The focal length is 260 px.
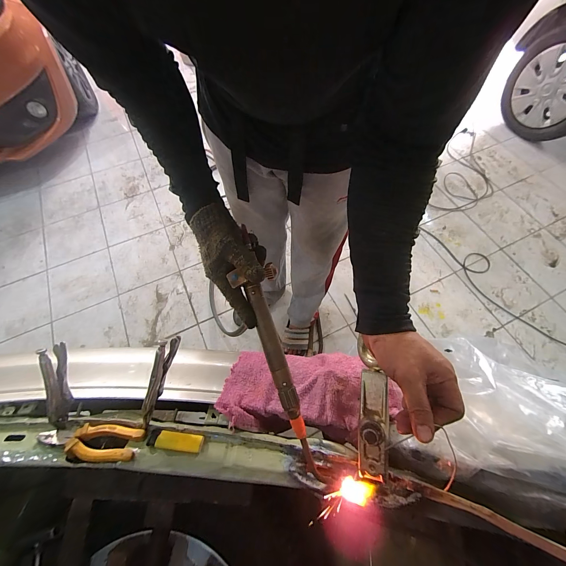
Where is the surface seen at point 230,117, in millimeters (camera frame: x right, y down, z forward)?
(-97, -305, 488)

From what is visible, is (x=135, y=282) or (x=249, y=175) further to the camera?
(x=135, y=282)

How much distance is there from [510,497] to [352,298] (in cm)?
94.9

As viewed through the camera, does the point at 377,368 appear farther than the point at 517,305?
No

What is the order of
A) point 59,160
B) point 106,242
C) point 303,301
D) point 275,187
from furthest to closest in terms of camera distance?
point 59,160 → point 106,242 → point 303,301 → point 275,187

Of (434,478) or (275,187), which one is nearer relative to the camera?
(434,478)

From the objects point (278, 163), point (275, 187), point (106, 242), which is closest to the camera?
point (278, 163)

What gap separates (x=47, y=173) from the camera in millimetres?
1829

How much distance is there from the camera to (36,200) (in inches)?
68.05

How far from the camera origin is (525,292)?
50.47 inches

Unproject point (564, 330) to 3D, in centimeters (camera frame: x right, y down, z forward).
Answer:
(128.2, 21.5, 120.9)

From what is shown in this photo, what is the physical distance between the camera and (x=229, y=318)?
4.064 ft

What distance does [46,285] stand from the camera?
1439mm

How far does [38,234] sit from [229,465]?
193.1 cm

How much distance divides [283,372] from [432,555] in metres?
0.474

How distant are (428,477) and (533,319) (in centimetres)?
128.3

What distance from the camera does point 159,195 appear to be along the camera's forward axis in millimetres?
1627

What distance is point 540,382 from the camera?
430 millimetres

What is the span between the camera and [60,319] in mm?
1347

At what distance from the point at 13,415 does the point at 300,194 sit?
66.5cm

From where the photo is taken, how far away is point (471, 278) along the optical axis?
4.315 feet

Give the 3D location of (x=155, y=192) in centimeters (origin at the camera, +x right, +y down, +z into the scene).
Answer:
(-79.1, -56.1, 164.0)

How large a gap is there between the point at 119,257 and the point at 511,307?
199.5 cm
